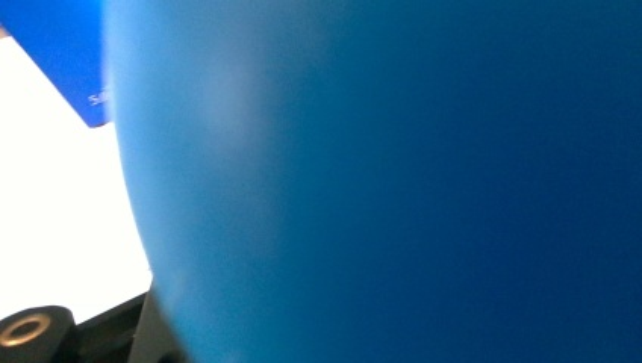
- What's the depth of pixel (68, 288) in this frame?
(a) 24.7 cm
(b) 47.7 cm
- a
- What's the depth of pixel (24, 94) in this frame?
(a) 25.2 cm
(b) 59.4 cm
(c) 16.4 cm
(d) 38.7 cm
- d
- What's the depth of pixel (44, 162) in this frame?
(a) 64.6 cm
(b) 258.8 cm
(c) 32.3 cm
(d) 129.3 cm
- c
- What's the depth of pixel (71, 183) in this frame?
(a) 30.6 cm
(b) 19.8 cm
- a
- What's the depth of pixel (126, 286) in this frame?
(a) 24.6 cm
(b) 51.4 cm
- a
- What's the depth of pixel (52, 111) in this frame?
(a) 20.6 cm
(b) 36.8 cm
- b
